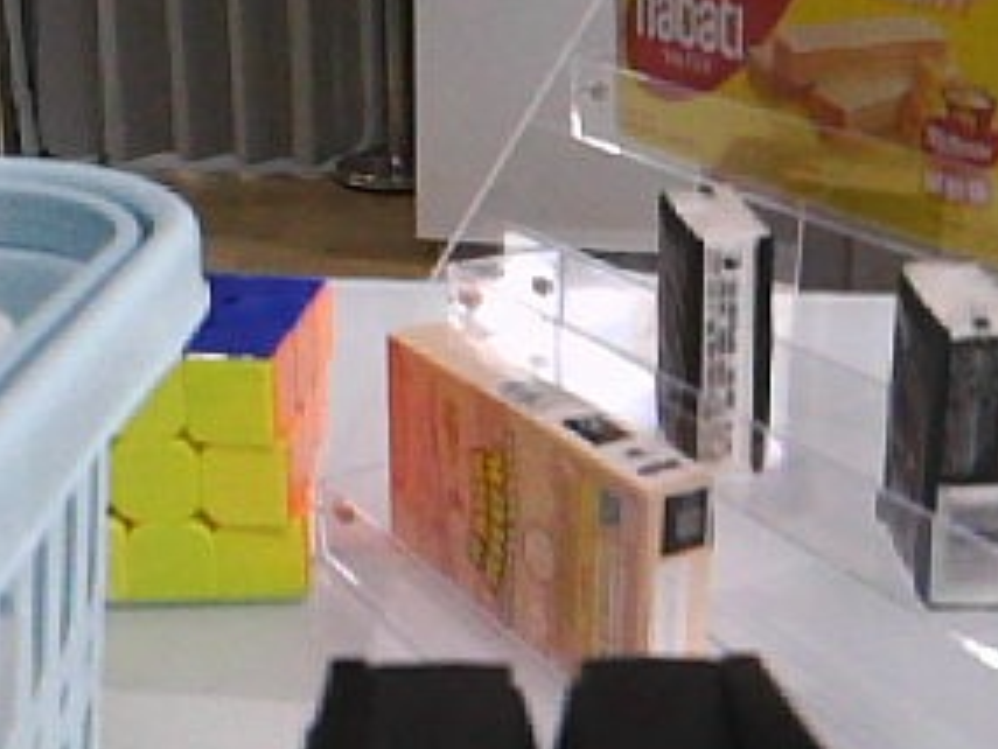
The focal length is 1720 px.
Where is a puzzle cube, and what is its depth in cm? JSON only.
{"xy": [211, 516], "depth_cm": 57.6}
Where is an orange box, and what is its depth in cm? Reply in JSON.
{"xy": [912, 64], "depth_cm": 48.4}
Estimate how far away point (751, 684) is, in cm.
10.9
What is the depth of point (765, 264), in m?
0.49
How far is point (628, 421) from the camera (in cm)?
53.4
